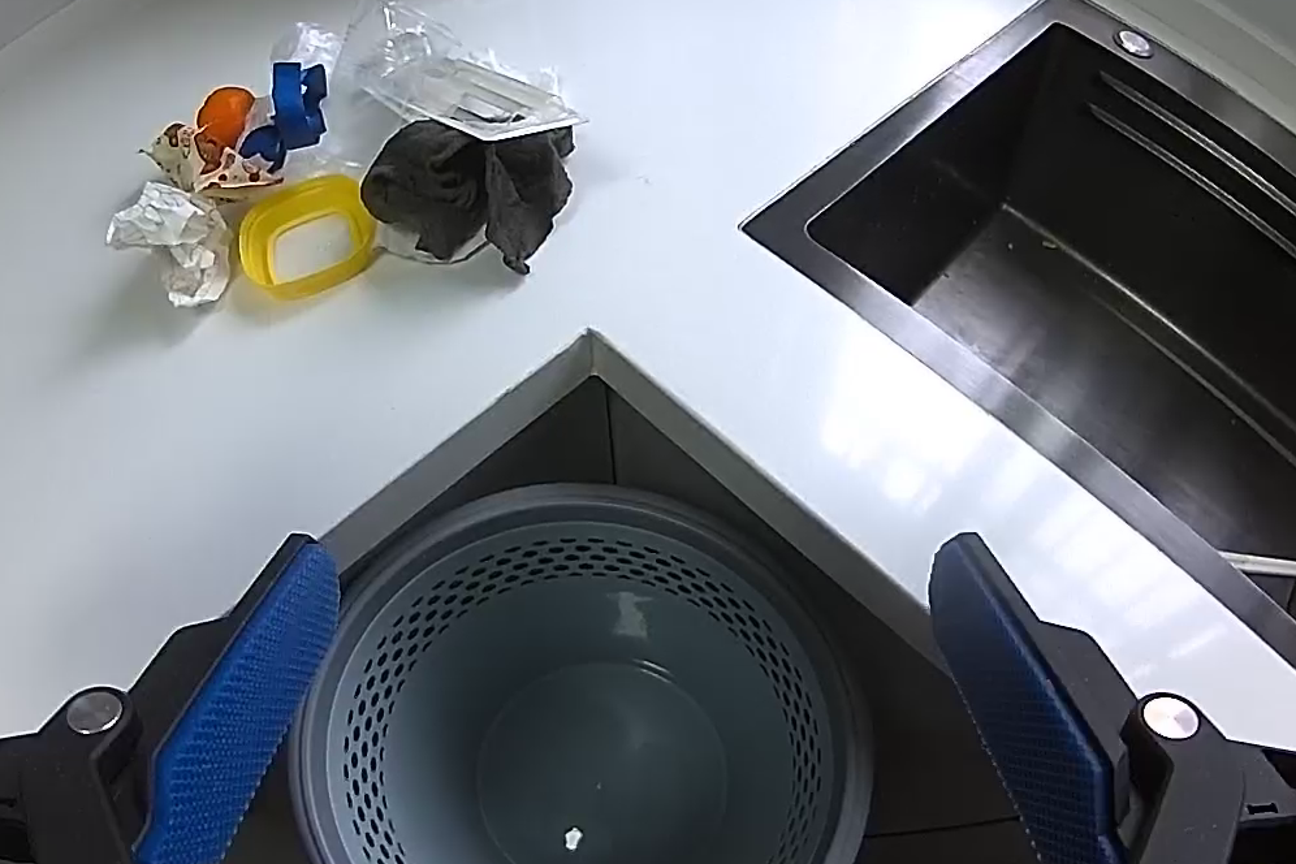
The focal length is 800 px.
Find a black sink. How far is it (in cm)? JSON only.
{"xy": [1215, 294], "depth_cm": 54.7}
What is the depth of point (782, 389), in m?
0.34
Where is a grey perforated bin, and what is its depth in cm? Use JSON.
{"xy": [577, 746], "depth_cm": 52.8}
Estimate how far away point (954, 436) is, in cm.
32.6
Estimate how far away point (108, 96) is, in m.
0.50
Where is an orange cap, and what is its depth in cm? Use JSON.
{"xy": [224, 108], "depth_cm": 42.1}
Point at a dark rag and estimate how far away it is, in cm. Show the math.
Pixel: (466, 193)
Opposite edges: (360, 190), (568, 203)
Size in pixels = sqrt((568 - 360)**2 + (203 - 190)**2) = 208 px
Physical size ~ 10.3 cm
Distance = focal length * physical size / size in pixels = 800 * 10.3 / 208 = 39.6 cm
